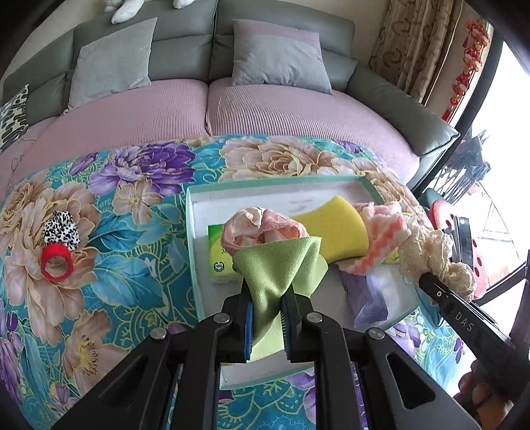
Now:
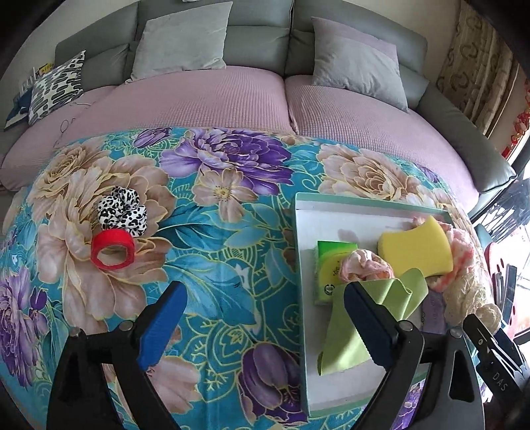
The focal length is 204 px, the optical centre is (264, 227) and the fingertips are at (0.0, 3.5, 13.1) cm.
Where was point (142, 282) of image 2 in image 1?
[80, 286]
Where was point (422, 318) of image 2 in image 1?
[346, 297]
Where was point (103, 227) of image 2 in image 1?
[47, 245]
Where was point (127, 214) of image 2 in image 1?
[61, 231]
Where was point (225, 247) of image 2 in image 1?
[137, 245]
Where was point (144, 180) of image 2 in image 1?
[78, 202]
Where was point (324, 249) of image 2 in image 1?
[213, 231]
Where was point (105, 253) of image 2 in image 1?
[53, 267]
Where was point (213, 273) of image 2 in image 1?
[128, 268]
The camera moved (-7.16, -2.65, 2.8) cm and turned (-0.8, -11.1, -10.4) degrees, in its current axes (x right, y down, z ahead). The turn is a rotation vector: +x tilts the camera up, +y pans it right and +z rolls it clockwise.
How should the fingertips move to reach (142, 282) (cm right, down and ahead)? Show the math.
Match in image 1: (80, 286)
Lens distortion: large, but it mostly cancels out here
Without the rotation = (80, 286) rotated by (0.8, 11.1, 10.4) degrees = (136, 249)
Disparity in y = 249 − 282 = -33 px
Pixels from centre = 249 − 227 = 22 px
Depth = (focal length × move down − pixels from centre × move ahead) ÷ disparity = (204 × (-2.65) − 22 × 2.8) ÷ (-33) = (-540.6 − 61.6) ÷ (-33) = -602.2 ÷ (-33) = 18.2 cm
Right of the camera ≈ -12.8 cm
Down from the camera ≈ 5.9 cm
Offset = (right, down, depth) − fingertips = (-12.8, 5.9, 18.2) − (0.0, 3.5, 13.1) = (-12.8, 2.4, 5.1) cm
Between the fingers? no
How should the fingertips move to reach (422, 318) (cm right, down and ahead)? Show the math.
Match in image 1: (346, 297)
Lens distortion: too large to triangulate
Estimated depth ≈ 17.5 cm
Right of the camera ≈ 19.5 cm
Down from the camera ≈ 11.1 cm
Offset = (right, down, depth) − fingertips = (19.5, 11.1, 17.5) − (0.0, 3.5, 13.1) = (19.5, 7.6, 4.4) cm
Between the fingers? no
